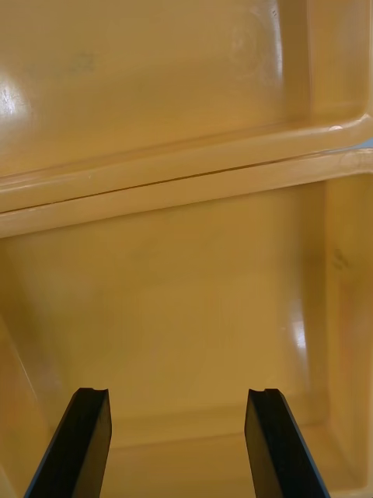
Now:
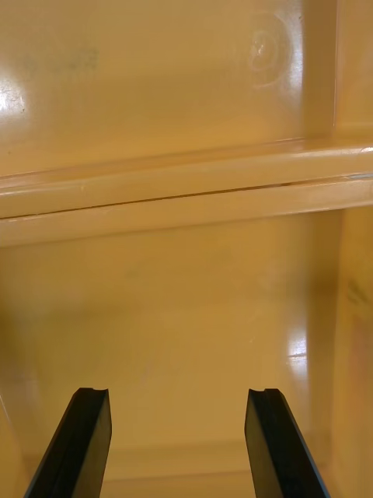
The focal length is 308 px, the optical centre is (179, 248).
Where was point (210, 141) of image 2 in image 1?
[200, 129]
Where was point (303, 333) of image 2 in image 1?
[298, 300]
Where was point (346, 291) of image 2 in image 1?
[333, 258]
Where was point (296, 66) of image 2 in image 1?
[274, 57]
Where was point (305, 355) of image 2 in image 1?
[301, 320]
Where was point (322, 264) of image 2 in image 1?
[309, 235]
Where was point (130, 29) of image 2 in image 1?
[122, 33]
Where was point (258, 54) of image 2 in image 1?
[238, 48]
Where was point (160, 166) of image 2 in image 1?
[158, 154]
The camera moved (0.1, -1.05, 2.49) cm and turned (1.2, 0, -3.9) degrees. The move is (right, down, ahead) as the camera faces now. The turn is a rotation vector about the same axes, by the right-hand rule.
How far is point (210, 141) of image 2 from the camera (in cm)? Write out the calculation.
Same point in image 1: (200, 129)
Lens distortion: small
Corrected for the turn = (200, 129) rotated by (-1.2, 0, 3.9) degrees = (208, 138)
Parallax in y = 138 − 141 = -3 px, too small to triangulate
Depth ≈ 21.1 cm
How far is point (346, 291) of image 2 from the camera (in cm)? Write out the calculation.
Same point in image 1: (333, 258)
Lens distortion: small
Corrected for the turn = (333, 258) rotated by (-1.2, 0, 3.9) degrees = (332, 275)
Parallax in y = 275 − 291 = -16 px
Pixels from centre = 275 − 248 = 27 px
Depth = (focal length × move down − pixels from centre × move ahead) / parallax = (308 × (-1.05) − 27 × 2.49) / (-16) = (-323.4 − 67.23) / (-16) = -390.63 / (-16) = 24.4 cm
